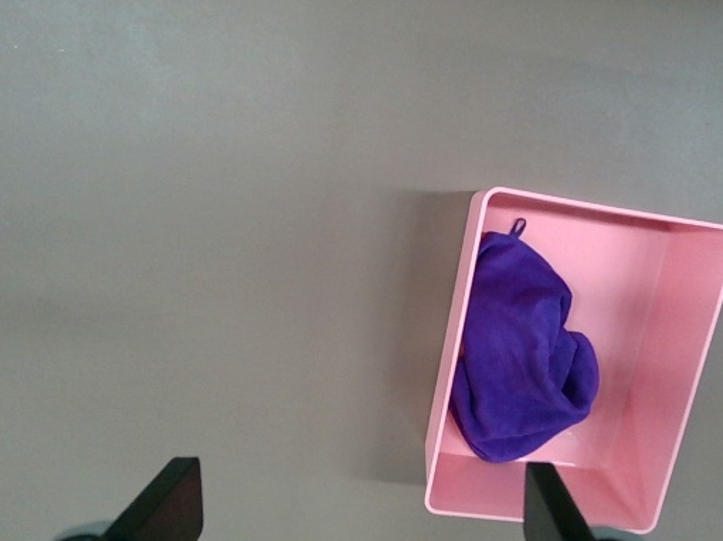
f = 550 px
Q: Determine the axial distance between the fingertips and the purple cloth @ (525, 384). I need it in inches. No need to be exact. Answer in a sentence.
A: Only counting the approach direction, the purple cloth @ (525, 384) is forward of the fingertip plane by 16 inches.
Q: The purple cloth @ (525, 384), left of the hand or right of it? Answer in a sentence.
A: The side of the gripper that the purple cloth @ (525, 384) is on is the right.
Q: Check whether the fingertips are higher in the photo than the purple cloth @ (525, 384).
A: No.
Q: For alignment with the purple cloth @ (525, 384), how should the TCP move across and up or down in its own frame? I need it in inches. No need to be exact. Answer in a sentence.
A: The alignment correction needed for the purple cloth @ (525, 384) in the gripper's frame is 6 inches right and 4 inches down.
